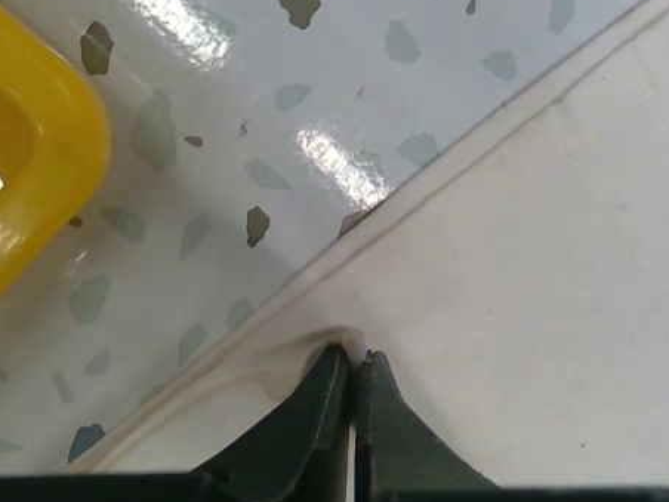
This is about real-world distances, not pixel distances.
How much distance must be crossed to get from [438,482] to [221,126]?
0.430 ft

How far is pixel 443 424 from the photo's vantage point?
0.21 meters

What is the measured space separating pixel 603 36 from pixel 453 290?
0.328 ft

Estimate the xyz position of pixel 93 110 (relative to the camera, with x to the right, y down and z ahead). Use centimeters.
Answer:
(-4.6, -2.7, 11.6)

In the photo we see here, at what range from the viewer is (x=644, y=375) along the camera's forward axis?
0.22 meters

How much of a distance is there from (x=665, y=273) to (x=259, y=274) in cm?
15.3

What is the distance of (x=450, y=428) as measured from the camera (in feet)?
0.69

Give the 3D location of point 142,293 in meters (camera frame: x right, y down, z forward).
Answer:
(-0.058, 0.013, 0.182)

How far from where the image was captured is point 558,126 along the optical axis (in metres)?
0.19

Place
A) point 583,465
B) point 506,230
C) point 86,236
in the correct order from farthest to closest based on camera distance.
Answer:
point 583,465
point 506,230
point 86,236

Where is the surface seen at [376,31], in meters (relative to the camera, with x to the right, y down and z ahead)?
(0.013, -0.067, 0.177)

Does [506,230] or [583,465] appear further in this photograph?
[583,465]

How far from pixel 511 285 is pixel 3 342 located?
0.16 metres

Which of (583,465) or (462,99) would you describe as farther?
(583,465)

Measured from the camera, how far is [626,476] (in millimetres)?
229

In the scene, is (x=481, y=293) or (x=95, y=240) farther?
(x=481, y=293)

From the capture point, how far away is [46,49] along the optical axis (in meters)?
0.11

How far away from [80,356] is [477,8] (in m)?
0.16

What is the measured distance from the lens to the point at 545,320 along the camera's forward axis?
20.7 cm

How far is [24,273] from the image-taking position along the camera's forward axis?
17.6cm

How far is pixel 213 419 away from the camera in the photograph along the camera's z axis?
0.639ft

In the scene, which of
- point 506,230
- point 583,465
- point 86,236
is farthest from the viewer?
point 583,465

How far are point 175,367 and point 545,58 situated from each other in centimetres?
15.8
